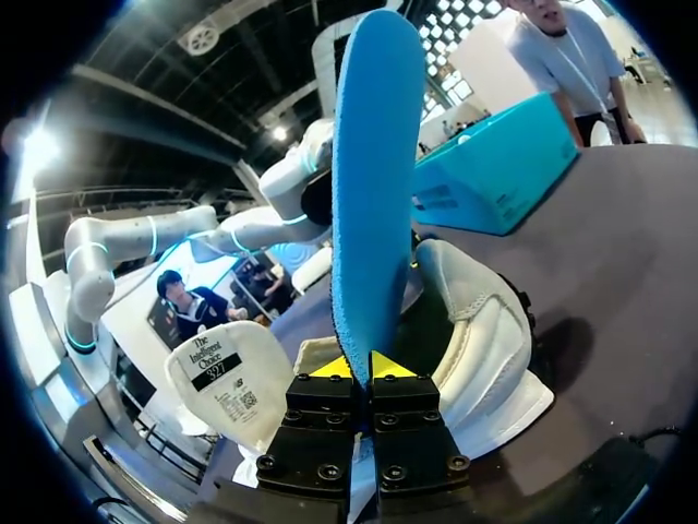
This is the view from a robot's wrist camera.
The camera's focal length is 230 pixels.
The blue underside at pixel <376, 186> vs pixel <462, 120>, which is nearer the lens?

blue underside at pixel <376, 186>

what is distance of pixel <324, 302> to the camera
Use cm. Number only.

61.0

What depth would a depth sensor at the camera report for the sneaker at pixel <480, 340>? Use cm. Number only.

9.5

